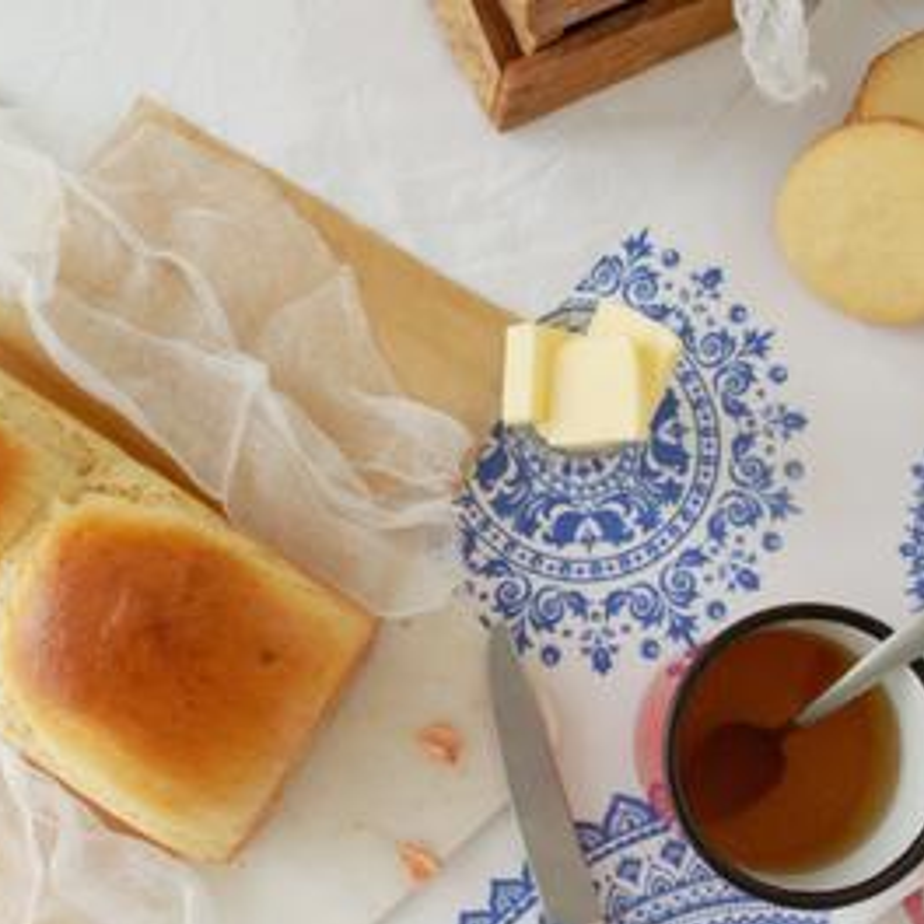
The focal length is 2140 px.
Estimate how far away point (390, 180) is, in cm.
69.0
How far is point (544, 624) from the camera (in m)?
0.678
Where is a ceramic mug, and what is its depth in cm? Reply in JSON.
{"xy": [894, 817], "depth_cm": 61.5}
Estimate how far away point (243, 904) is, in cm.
66.9
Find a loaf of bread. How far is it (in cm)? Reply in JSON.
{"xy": [54, 586], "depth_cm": 61.0}
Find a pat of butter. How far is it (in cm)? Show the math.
Pixel: (645, 344)
Endpoints: (603, 302), (670, 383)
Apparent size = √((670 - 603)² + (383 - 302)²) = 105 px
Physical size ≈ 3.1 cm
Distance = focal length · physical size / apparent size = 2140 · 3.1 / 105 = 63.2 cm
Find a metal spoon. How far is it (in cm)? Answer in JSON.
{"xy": [764, 743], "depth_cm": 63.3}
